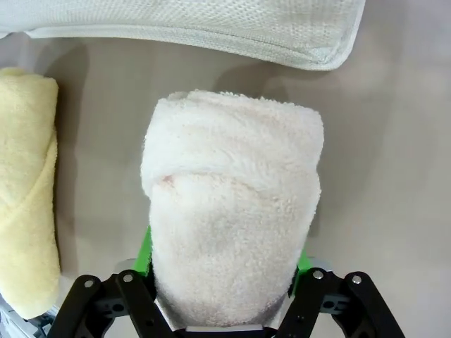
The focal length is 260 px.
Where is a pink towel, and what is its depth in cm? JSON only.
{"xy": [232, 198], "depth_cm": 8.0}
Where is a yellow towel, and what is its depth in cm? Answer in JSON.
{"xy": [28, 191], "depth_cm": 14.6}
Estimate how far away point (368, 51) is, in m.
0.114
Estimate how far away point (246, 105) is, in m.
0.085
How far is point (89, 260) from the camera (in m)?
0.200
